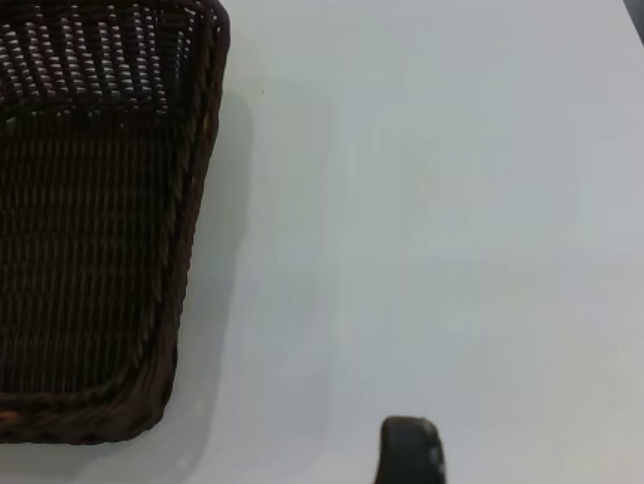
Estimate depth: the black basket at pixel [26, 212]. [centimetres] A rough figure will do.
56 centimetres.
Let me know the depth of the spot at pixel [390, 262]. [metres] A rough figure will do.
0.54 metres.
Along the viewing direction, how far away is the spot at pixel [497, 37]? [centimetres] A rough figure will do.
64 centimetres.
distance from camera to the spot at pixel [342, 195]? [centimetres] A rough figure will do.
57 centimetres.
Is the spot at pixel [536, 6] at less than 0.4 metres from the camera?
No.
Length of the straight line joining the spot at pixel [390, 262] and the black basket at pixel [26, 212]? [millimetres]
227 millimetres.
